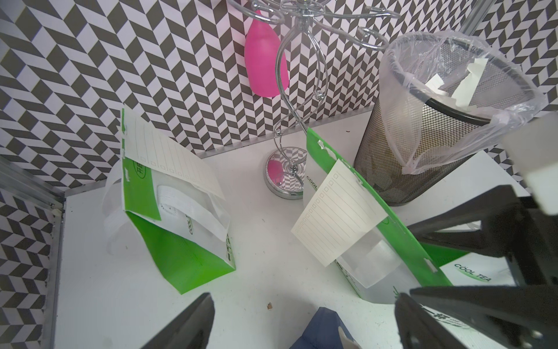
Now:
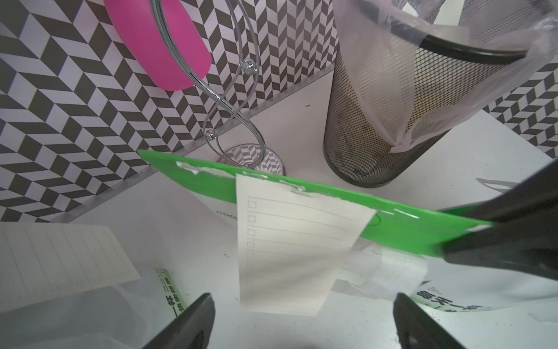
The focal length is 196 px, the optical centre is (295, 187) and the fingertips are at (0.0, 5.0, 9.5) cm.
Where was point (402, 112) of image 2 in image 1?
[413, 144]
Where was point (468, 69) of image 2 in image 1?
[457, 124]
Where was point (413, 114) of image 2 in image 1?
[420, 147]
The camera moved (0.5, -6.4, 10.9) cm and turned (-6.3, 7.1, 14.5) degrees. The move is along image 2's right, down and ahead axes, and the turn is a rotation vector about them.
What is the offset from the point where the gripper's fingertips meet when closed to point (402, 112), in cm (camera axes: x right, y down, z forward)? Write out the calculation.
Same point in image 1: (413, 144)
Lens distortion: small
With the camera's turn undone = (413, 144) rotated by (6.3, -7.1, -14.5) degrees = (369, 99)
Parallax in x = 369 - 402 = -33 px
Pixels from centre = 369 - 295 = 74 px
Depth = (focal length · move right - pixels from centre · move ahead) / parallax = (196 · 0.5 - 74 · 10.9) / (-33) = (98 - 806.6) / (-33) = -708.6 / (-33) = 21.5 cm
Right of the camera ≈ 11.7 cm
Down from the camera ≈ -7.8 cm
From the fingertips = (right, down, depth) - fingertips = (11.7, -7.8, 21.5) - (0.0, 5.0, 9.5) = (11.7, -12.8, 12.0) cm
Between the fingers? no
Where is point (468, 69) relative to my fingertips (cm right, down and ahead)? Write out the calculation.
Same point in image 1: (457, 124)
Lens distortion: small
With the camera's turn undone = (457, 124) rotated by (6.3, -7.1, -14.5) degrees = (405, 71)
Parallax in x = 405 - 468 = -63 px
Pixels from centre = 405 - 295 = 110 px
Depth = (focal length · move right - pixels from centre · move ahead) / parallax = (196 · 0.5 - 110 · 10.9) / (-63) = (98 - 1199) / (-63) = -1101 / (-63) = 17.5 cm
Right of the camera ≈ 15.4 cm
Down from the camera ≈ -10.1 cm
From the fingertips = (right, down, depth) - fingertips = (15.4, -10.1, 17.5) - (0.0, 5.0, 9.5) = (15.4, -15.1, 8.0) cm
Between the fingers? no
